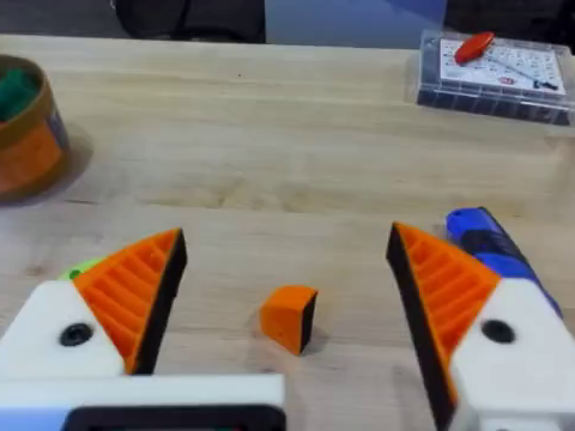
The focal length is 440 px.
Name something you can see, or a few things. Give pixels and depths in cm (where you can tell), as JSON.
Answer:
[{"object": "blue screwdriver", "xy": [488, 240], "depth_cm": 39.7}, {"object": "clear parts box", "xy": [503, 72]}, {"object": "small orange-and-black block", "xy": [290, 317], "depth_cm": 31.9}]

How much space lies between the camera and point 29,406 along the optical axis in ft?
0.312

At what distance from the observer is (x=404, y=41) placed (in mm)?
1537

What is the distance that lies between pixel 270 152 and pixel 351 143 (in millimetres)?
98

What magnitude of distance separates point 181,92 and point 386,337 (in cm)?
40.0

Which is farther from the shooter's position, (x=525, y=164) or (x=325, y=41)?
(x=325, y=41)

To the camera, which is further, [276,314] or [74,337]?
[276,314]

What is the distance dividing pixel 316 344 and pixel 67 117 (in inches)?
16.29

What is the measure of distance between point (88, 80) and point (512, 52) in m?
0.566

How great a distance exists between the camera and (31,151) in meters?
0.423

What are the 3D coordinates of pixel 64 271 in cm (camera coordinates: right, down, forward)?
(-21.1, 5.3, 41.2)

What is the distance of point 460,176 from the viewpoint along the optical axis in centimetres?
49.2

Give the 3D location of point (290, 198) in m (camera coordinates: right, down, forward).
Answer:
(0.003, -0.019, 0.470)

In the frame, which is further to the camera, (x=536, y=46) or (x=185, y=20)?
(x=185, y=20)

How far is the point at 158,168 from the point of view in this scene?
19.35 inches

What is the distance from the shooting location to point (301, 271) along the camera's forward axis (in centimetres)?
41.6

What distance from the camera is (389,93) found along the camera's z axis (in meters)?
0.580

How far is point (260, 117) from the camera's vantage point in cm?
54.6
